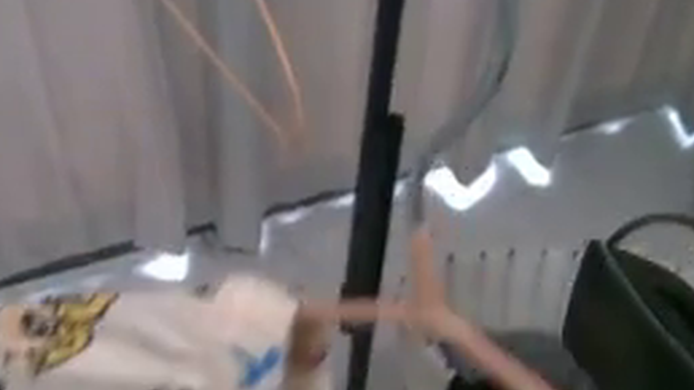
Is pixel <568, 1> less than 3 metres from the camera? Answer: Yes.
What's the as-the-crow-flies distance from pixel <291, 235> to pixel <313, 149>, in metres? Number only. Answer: 0.17
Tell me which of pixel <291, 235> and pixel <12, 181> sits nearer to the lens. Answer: pixel <12, 181>
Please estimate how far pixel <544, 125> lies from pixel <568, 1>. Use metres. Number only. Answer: 0.27
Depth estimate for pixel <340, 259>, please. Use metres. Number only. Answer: 1.72
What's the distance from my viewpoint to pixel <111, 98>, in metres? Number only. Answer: 1.50
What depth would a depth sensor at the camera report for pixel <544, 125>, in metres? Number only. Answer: 1.90
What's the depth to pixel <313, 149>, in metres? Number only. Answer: 1.74
